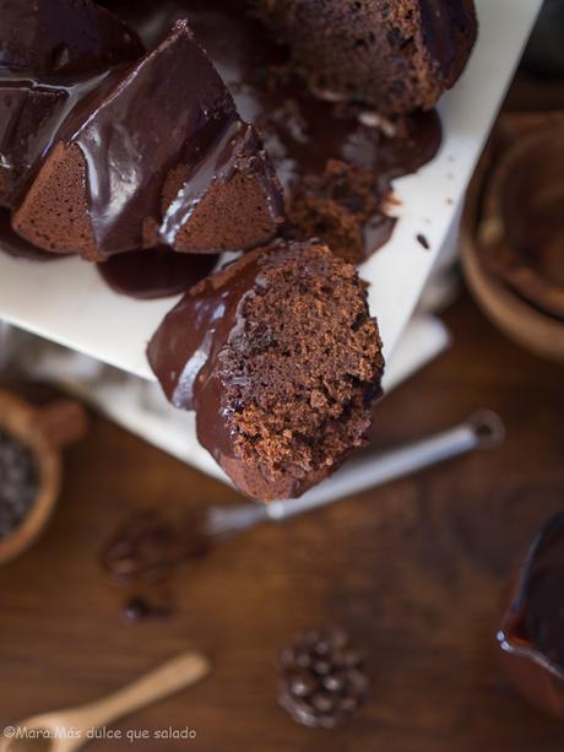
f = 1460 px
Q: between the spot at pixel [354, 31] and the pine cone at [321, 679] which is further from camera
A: the pine cone at [321, 679]
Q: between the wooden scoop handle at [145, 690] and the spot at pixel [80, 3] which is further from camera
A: the wooden scoop handle at [145, 690]
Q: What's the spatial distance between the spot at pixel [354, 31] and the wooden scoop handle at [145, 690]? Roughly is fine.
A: ~0.31 m
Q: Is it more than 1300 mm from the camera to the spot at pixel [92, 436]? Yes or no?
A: no
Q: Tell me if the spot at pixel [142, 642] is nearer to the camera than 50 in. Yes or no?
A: yes
